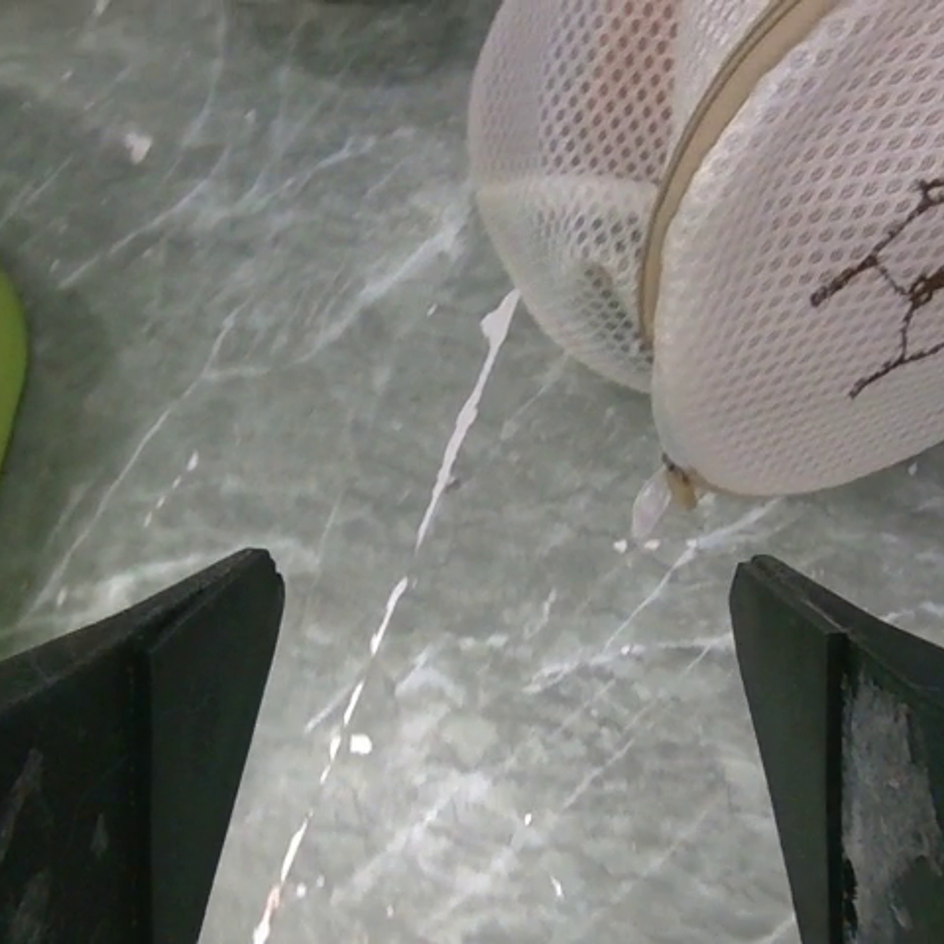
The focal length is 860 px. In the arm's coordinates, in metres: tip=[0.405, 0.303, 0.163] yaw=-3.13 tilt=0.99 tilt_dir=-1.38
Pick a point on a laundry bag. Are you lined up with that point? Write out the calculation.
Laundry bag: at (830, 201)
Going straight down, the gripper lands at: (633, 562)
Gap right in the image ≈ 0.058 m
Gap up in the image ≈ 0.073 m
Image right, in the arm's axes = (cos(yaw), sin(yaw)) = (cos(-3.13), sin(-3.13)) = (-1.000, -0.012)
Image up, in the arm's axes = (-sin(yaw), cos(yaw)) = (0.012, -1.000)
Move = gap right × image right + gap up × image up = 0.058 × (-1.000, -0.012) + 0.073 × (0.012, -1.000) = (-0.057, -0.074) m
Target = tip + move = (0.405, 0.303) + (-0.057, -0.074) = (0.348, 0.229) m
Distance to move = √((-0.057)² + (-0.074)²) = 0.093 m
Lined up (within 0.02 m)? 0.093 ≥ 0.02, so no
